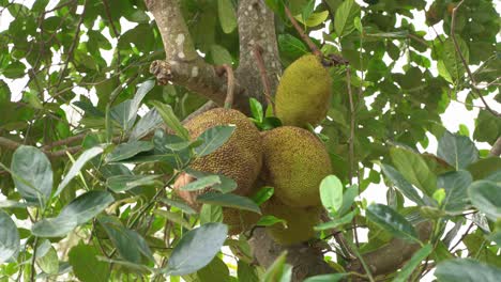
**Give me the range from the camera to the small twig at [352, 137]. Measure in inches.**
114.4in.

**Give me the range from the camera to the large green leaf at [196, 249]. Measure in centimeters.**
206.1cm.

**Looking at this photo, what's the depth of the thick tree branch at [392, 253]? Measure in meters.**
2.920m.

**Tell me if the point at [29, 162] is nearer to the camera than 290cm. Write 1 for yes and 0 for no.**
1

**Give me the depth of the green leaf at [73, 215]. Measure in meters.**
2.067m.

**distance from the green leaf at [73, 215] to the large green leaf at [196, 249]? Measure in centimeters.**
25.6cm.

